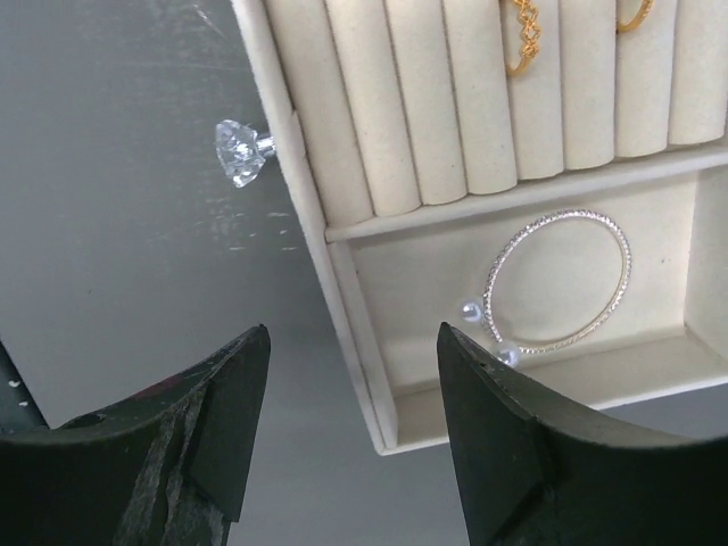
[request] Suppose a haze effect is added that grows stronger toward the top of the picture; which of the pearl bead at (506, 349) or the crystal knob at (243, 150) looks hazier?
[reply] the crystal knob
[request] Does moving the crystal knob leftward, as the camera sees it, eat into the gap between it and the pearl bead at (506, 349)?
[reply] no
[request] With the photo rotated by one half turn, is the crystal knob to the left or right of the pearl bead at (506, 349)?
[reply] right
